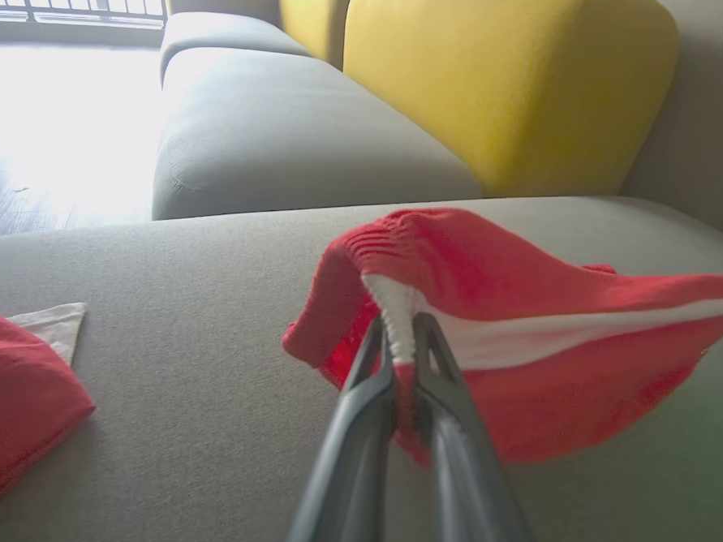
The camera is separated from the yellow back cushion at column 508, row 78 by 67.9 centimeters.
Relative to the camera, the surface at column 643, row 473 sits at a depth of 24.3 centimeters.
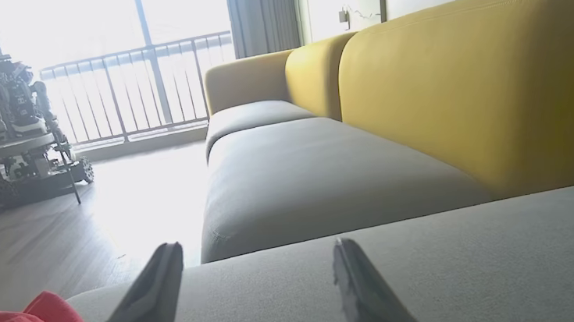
The camera is separated from the surface at column 295, row 140 by 122.6 centimeters.
Relative to the camera, the surface at column 548, row 120 sits at a depth of 67.8 centimeters.
